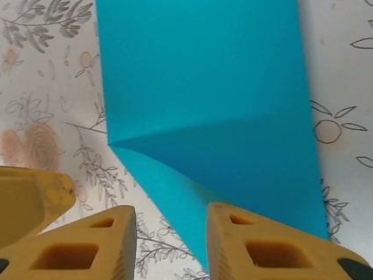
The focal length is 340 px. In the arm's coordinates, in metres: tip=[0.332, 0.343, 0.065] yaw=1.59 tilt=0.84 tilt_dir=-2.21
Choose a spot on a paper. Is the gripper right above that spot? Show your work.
Paper: pixel (204, 37)
Spot straight below the gripper: (253, 189)
Gap right in the image ≈ -0.020 m
Gap up in the image ≈ 0.059 m
Image right, in the arm's axes = (cos(yaw), sin(yaw)) = (cos(1.59), sin(1.59)) = (-0.019, 1.000)
Image up, in the arm's axes = (-sin(yaw), cos(yaw)) = (-1.000, -0.019)
Move = gap right × image right + gap up × image up = -0.020 × (-0.019, 1.000) + 0.059 × (-1.000, -0.019) = (-0.059, -0.021) m
New position = tip + move = (0.332, 0.343) + (-0.059, -0.021) = (0.273, 0.322) m
Length of the move = √((-0.059)² + (-0.021)²) = 0.063 m
Lined up (within 0.02 m)? 0.063 ≥ 0.02, so no
